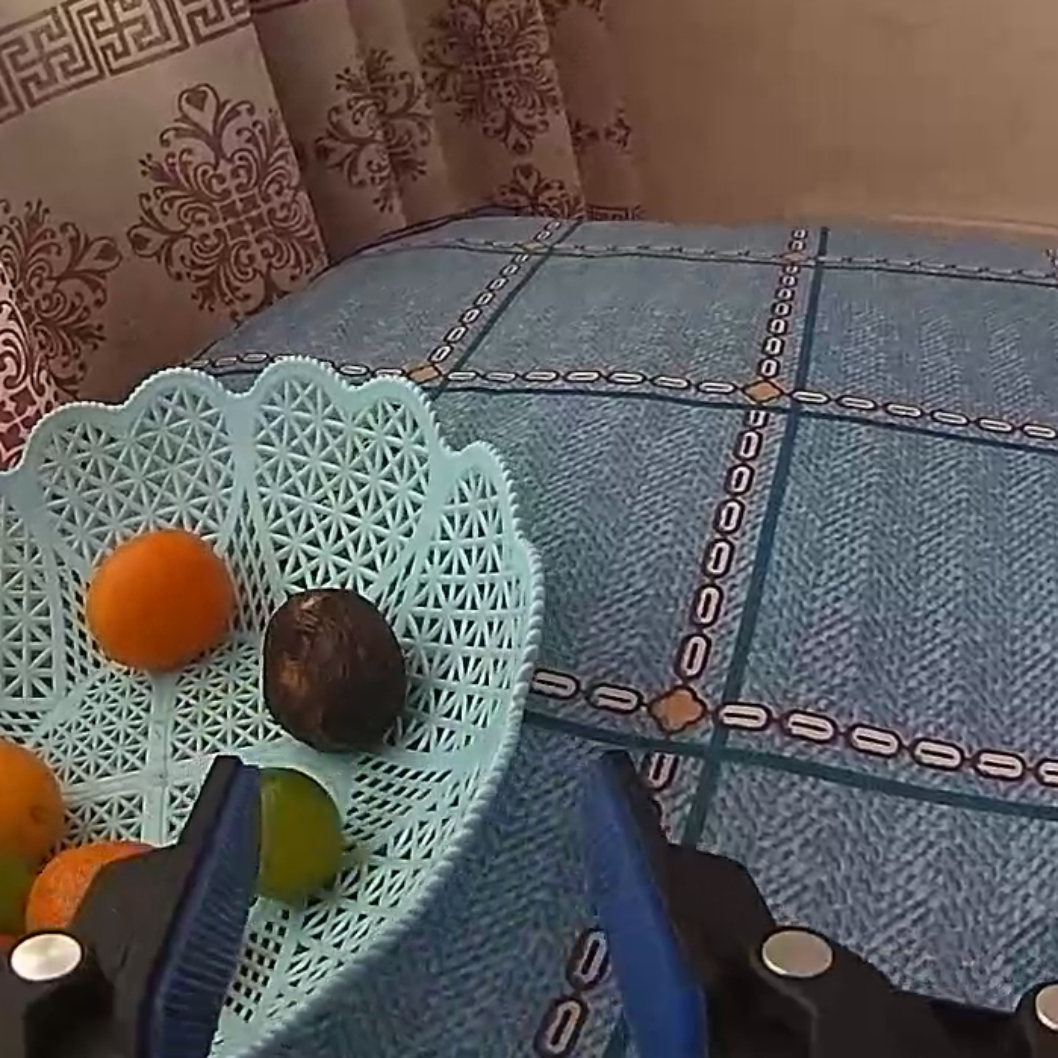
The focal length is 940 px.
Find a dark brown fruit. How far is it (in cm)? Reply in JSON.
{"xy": [333, 665], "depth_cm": 20.5}
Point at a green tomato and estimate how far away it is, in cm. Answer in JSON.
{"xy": [298, 815], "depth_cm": 18.8}
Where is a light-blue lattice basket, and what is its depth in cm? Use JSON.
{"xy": [324, 480], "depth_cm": 26.1}
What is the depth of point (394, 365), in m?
0.362
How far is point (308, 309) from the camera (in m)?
0.415
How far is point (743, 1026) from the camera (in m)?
0.071
